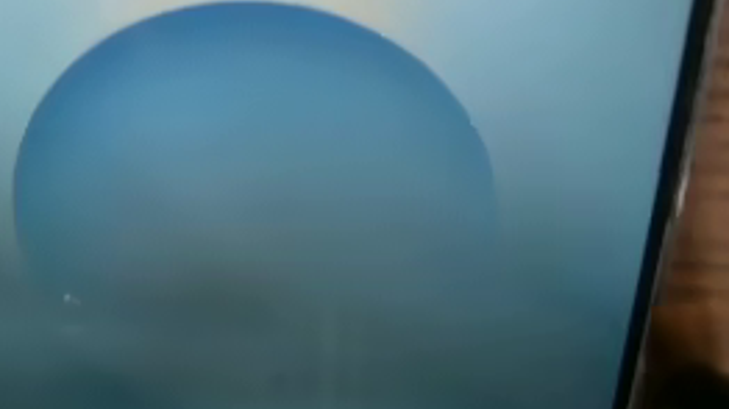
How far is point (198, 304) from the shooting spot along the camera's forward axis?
0.270 ft

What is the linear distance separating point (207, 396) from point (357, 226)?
0.078ft

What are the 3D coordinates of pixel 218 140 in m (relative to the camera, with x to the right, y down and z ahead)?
(-0.012, -0.005, 0.073)

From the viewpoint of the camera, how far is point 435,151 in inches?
2.97

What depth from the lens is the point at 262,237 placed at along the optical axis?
79 mm

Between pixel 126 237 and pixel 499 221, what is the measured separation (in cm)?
3.2

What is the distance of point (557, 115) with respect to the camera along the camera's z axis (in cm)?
7.5

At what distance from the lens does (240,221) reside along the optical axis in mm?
78

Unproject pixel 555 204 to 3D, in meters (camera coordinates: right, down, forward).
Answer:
(0.016, 0.000, 0.080)

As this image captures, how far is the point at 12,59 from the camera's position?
2.70 inches

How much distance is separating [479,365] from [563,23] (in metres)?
0.035

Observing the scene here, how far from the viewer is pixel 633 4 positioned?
7.0cm

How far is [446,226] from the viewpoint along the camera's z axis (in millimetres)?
80

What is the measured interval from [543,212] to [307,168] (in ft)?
0.069

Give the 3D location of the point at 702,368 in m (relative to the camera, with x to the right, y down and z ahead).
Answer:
(0.035, 0.017, 0.100)

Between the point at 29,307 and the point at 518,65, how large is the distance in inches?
1.91

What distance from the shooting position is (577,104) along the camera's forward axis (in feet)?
0.244

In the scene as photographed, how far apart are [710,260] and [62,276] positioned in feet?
0.207
